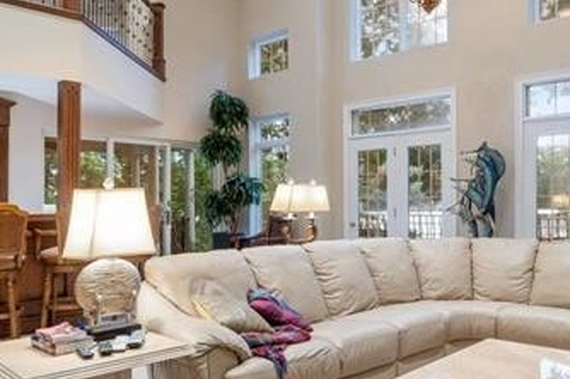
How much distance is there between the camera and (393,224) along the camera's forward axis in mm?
7393

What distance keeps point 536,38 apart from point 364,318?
409 centimetres

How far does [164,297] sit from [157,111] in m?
5.35

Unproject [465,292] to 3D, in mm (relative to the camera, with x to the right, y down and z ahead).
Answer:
(1464, 840, 4468)

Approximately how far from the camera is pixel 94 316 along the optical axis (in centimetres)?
258

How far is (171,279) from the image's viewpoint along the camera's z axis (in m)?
3.24

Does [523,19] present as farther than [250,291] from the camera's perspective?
Yes

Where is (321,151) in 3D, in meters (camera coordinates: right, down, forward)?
(0.53, -0.52, 7.97)

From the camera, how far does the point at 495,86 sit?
6.39 m

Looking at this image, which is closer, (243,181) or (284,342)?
(284,342)

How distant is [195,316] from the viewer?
303cm

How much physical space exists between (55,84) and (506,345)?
4770 millimetres

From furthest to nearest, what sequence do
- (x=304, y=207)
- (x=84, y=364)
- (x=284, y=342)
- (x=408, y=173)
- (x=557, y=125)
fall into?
(x=408, y=173) > (x=557, y=125) > (x=304, y=207) > (x=284, y=342) > (x=84, y=364)

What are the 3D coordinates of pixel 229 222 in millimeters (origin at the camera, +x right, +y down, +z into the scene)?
(-815, 512, 8572)

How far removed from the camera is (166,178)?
871 cm

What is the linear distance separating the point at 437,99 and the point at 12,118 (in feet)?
17.4

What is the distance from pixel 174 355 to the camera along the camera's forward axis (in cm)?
249

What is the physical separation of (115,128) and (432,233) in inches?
182

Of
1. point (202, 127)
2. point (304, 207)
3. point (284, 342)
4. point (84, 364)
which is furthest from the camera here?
point (202, 127)

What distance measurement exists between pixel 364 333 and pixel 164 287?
1.18 metres

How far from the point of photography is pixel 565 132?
19.2 ft

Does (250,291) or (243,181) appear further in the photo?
(243,181)

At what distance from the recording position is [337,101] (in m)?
8.12
